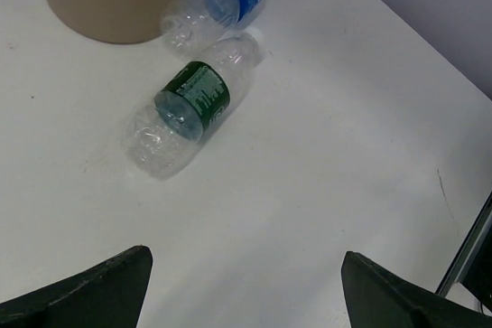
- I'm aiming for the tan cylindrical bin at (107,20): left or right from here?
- left
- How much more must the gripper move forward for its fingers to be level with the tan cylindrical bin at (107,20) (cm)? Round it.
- 34 cm
